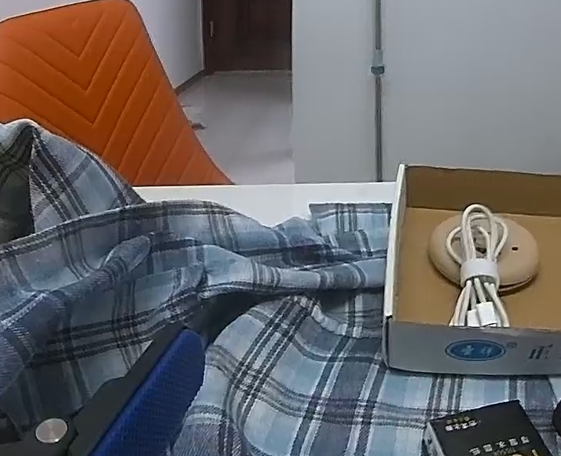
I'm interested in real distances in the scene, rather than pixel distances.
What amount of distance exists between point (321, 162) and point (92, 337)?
4.264 feet

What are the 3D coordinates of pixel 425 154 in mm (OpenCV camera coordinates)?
(442, -225, 1421)

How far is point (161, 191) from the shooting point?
18.80 inches

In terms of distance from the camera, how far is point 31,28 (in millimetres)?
677

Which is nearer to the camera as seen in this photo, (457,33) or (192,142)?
(192,142)

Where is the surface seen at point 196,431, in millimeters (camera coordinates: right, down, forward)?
(-42, 90, 203)

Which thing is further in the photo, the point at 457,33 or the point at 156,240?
the point at 457,33

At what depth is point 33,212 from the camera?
23.3 cm

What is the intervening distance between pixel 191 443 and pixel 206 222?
0.456ft

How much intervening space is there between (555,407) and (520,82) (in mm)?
1291

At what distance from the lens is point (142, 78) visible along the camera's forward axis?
33.76 inches

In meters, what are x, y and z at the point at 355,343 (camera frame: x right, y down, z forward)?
(0.042, 0.068, 0.279)

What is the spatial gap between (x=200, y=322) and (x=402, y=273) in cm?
14.3

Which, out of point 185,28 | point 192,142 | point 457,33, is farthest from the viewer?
point 185,28

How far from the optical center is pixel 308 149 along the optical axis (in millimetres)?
1486

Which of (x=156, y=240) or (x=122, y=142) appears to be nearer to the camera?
(x=156, y=240)

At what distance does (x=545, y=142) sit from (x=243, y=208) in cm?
125.2

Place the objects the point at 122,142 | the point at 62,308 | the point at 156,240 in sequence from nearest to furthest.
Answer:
the point at 62,308 < the point at 156,240 < the point at 122,142

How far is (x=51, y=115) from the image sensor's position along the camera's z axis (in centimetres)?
72.4

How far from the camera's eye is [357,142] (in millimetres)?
1444

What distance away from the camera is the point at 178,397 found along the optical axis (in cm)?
10.2

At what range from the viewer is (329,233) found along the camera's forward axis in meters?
0.374

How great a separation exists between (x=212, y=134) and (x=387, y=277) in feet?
8.829
